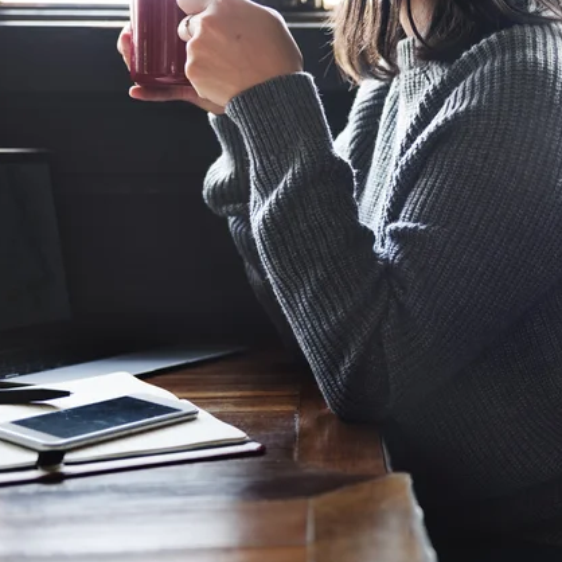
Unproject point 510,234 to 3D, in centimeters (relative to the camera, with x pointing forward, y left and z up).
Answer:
(95, -20, 4)

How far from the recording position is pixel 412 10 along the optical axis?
1187 mm

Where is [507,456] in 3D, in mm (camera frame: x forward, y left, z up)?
(1012, -210, -163)

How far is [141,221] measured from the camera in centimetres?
159

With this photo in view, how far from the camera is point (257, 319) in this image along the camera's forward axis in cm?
161

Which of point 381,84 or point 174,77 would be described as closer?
point 174,77

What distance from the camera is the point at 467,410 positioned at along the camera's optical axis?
1.02m

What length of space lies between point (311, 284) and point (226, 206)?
39cm

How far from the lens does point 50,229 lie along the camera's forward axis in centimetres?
143

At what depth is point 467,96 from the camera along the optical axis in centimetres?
100

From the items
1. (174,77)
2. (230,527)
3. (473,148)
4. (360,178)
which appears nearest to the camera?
(230,527)

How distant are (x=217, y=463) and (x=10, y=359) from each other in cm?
51

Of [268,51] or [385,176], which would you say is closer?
[268,51]

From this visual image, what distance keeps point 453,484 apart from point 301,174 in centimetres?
33

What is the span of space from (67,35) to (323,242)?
2.24ft

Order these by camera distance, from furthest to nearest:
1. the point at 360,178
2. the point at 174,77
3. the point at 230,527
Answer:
the point at 360,178, the point at 174,77, the point at 230,527

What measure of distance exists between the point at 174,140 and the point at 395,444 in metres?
0.67

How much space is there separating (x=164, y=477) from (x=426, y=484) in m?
0.35

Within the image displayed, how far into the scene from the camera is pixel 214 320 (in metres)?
1.62

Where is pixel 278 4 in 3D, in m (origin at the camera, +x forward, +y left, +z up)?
(1.59, 0.00, 0.41)

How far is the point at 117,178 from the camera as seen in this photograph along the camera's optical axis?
5.17 feet

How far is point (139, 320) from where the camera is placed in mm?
1619

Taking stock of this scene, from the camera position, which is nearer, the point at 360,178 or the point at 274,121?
the point at 274,121
